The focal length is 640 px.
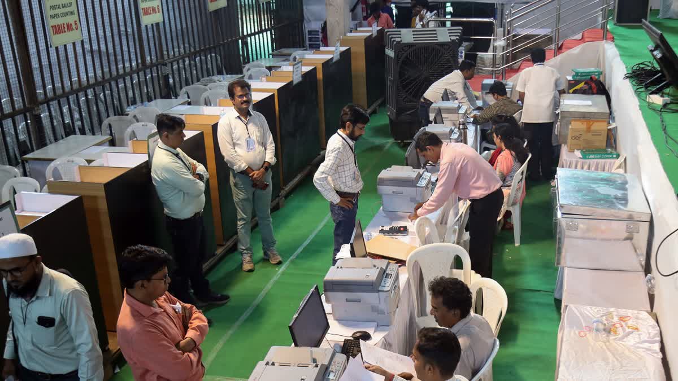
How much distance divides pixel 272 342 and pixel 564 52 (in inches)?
263

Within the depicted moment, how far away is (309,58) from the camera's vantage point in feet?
28.9

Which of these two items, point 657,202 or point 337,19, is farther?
point 337,19

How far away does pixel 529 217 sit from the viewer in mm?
6934

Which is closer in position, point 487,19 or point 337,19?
point 487,19

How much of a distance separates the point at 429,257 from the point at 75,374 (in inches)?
88.0

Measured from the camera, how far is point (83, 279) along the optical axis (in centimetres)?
423

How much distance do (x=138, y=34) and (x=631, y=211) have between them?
6.45m

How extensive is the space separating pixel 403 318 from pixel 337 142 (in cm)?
154

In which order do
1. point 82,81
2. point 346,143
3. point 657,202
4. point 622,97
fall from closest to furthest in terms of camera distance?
point 657,202, point 346,143, point 622,97, point 82,81

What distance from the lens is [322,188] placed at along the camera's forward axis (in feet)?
16.3

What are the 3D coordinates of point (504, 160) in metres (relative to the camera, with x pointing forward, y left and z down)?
(6.15, -1.59, -0.29)

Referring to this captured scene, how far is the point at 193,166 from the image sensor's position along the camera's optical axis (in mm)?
4926

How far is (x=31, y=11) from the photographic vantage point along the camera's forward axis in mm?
6617

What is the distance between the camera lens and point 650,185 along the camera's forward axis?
4.32m

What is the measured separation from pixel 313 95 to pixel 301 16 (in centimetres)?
582

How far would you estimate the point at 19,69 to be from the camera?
6.45 meters

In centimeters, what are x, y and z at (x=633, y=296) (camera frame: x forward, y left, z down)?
(402, -185, 66)

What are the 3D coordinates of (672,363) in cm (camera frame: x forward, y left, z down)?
(329, -172, 89)

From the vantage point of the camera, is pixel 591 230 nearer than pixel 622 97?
Yes

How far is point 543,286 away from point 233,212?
2.99 metres

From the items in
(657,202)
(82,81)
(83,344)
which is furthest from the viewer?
(82,81)

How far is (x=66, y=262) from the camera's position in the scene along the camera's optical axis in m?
4.06
